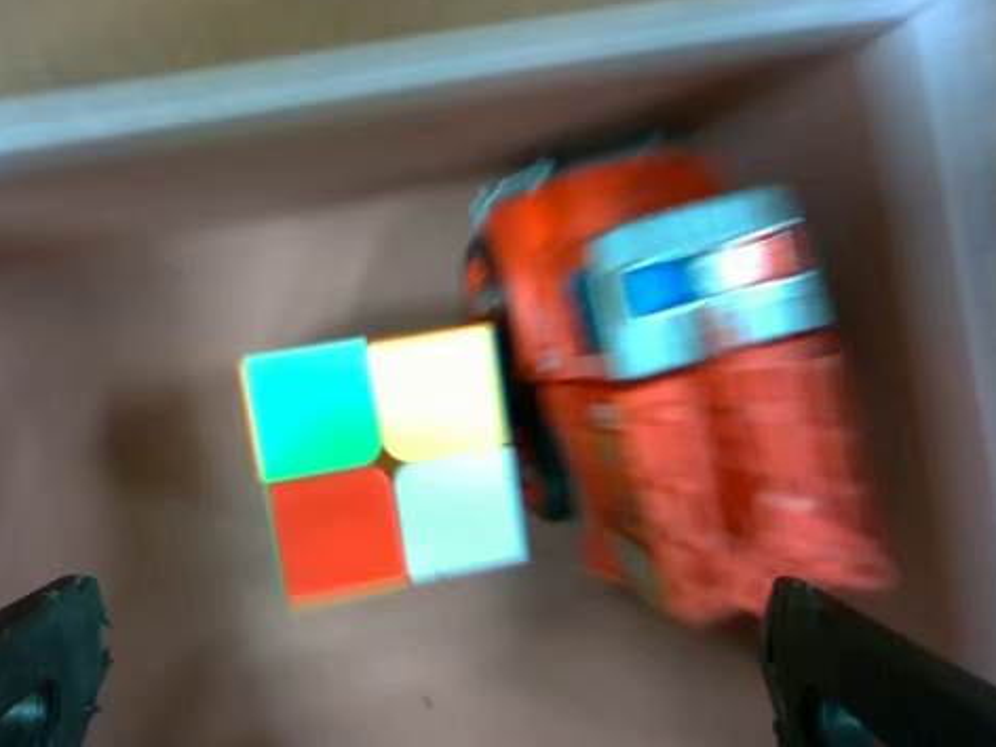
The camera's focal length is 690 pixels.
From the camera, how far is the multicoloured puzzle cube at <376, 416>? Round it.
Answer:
12 cm.
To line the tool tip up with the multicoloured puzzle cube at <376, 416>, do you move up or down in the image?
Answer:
Up.
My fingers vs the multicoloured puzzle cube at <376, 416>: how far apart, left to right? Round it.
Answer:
1 cm to the left.
